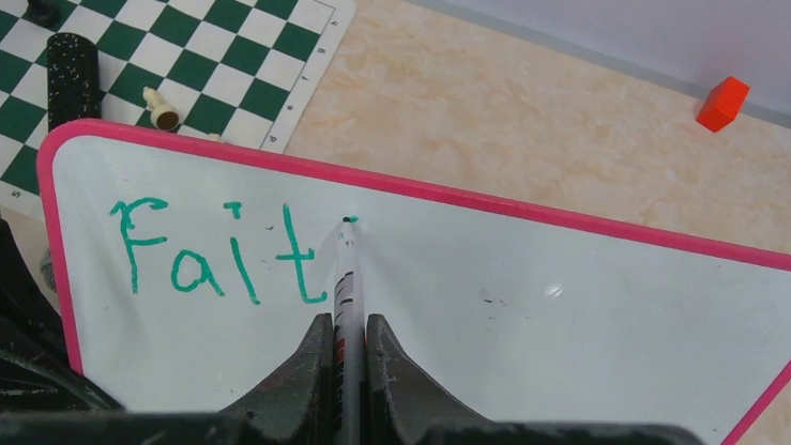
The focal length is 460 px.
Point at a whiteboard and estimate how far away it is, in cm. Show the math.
Position in the image: (573, 316)
Opposite edges: (52, 253), (778, 390)
Span in the image = sqrt((778 - 52)^2 + (390 - 253)^2) = 739 px
Real span: about 34.6 cm
Depth = focal length * real span / span in the image = 460 * 34.6 / 739 = 21.5 cm
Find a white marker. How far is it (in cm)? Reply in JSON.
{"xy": [349, 298], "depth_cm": 14.7}
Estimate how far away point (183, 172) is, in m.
0.186
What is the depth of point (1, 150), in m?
0.394
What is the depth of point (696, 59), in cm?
48.1
